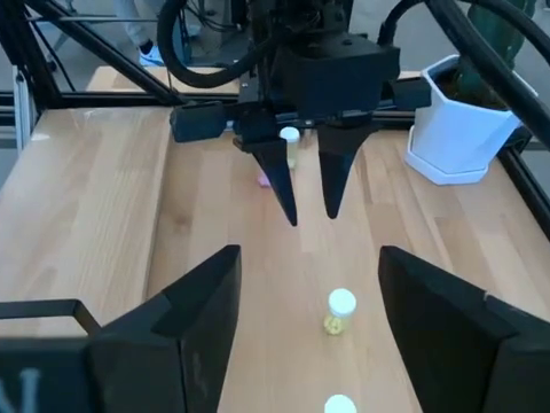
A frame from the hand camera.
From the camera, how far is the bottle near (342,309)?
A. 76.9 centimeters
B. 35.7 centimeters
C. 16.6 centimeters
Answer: B. 35.7 centimeters
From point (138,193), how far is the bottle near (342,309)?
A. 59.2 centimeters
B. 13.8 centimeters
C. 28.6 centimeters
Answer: C. 28.6 centimeters
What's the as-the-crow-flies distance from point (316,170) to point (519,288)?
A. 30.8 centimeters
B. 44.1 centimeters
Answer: A. 30.8 centimeters
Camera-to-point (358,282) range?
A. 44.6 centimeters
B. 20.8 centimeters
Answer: A. 44.6 centimeters
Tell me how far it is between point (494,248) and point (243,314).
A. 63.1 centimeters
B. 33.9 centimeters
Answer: B. 33.9 centimeters
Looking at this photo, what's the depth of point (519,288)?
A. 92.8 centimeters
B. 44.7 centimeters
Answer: B. 44.7 centimeters
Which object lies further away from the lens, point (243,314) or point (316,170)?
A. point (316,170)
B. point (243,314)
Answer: A. point (316,170)
